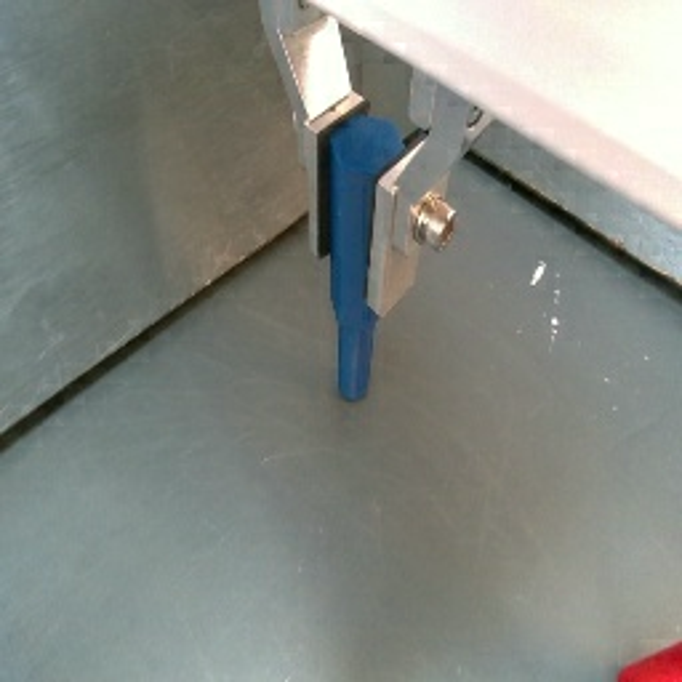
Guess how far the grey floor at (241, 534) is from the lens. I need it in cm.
around 17.1 centimeters
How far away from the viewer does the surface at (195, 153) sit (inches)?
around 8.9 inches
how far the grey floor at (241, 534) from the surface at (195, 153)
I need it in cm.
around 15.1 centimeters
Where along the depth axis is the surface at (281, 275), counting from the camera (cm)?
around 24.3 centimeters
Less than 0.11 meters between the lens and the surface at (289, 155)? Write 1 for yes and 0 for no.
0
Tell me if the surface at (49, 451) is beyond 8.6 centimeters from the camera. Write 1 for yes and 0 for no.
1
